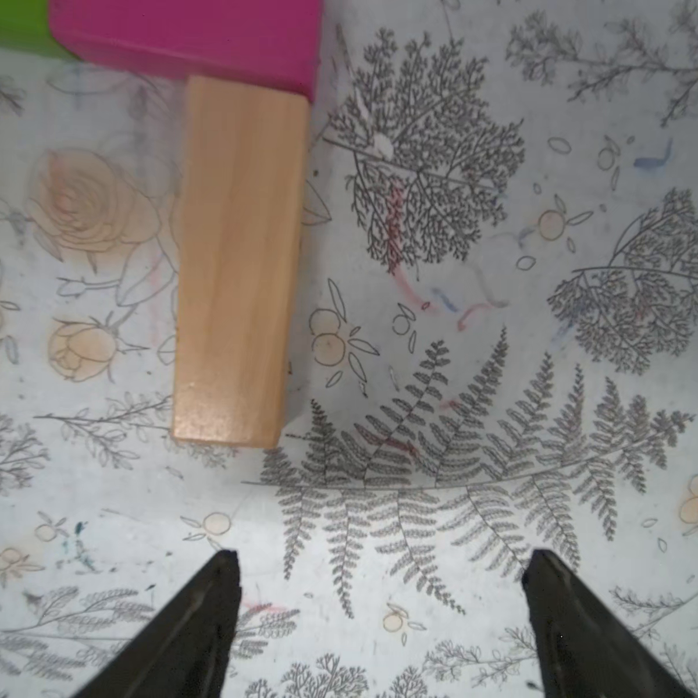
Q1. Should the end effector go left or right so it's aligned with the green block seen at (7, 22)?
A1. left

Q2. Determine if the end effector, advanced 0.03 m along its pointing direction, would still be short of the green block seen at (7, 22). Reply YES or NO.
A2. YES

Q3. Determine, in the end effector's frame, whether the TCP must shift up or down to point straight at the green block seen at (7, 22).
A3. up

